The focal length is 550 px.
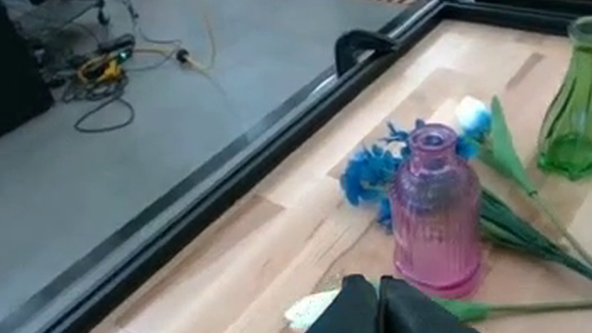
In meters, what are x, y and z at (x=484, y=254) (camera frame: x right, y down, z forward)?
(0.148, 0.069, 0.417)

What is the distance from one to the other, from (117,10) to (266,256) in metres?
3.39

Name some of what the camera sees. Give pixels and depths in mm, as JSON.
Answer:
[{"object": "purple vase", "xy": [435, 208], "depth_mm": 346}]

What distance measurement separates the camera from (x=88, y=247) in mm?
1851

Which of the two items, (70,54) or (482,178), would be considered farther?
(70,54)

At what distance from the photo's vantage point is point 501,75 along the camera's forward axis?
1.997ft

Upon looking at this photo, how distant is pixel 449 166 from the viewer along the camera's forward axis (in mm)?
342

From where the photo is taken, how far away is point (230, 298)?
43.7cm

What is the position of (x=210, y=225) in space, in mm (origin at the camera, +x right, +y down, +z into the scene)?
(-78, 55, 510)

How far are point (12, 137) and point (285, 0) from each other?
1588 millimetres

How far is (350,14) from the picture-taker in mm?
2891

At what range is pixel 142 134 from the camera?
2349 millimetres

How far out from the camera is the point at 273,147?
55.9cm

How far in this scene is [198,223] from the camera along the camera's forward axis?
503 millimetres

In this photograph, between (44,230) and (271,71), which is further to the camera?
(271,71)

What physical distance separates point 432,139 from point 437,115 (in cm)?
24.4

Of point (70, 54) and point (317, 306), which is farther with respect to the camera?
point (70, 54)

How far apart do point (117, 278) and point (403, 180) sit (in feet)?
0.84
